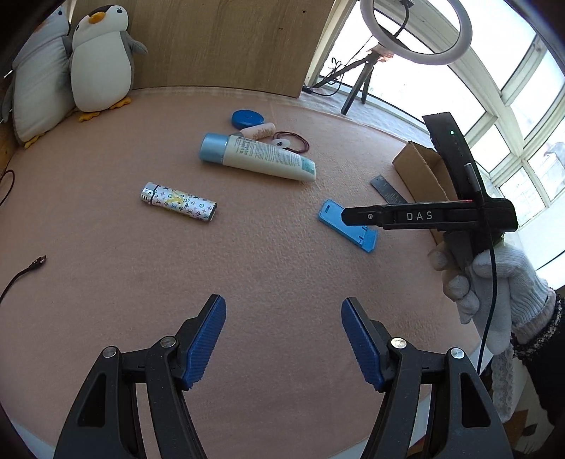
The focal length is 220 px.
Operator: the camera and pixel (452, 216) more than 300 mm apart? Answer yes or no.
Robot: No
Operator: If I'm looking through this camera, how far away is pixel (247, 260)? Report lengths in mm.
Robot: Around 198 mm
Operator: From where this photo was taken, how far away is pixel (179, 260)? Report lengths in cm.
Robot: Around 17.7 cm
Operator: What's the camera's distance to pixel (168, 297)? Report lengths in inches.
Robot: Around 6.3 in
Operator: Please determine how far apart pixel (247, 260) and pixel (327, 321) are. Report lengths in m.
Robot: Around 0.094 m
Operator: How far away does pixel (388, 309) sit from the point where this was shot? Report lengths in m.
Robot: Around 0.218 m
